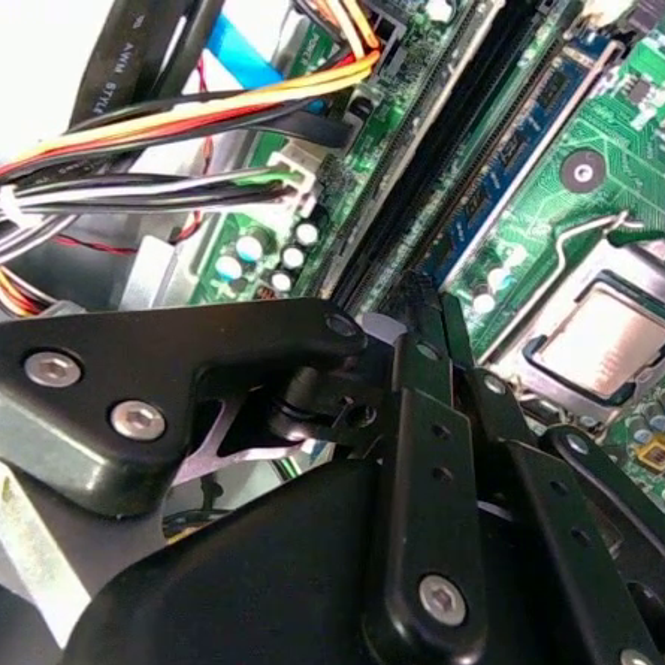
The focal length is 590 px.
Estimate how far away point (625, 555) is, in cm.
10.6
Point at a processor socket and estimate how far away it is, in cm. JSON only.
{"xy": [610, 336], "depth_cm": 17.9}
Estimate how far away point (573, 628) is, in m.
0.072
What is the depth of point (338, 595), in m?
0.069
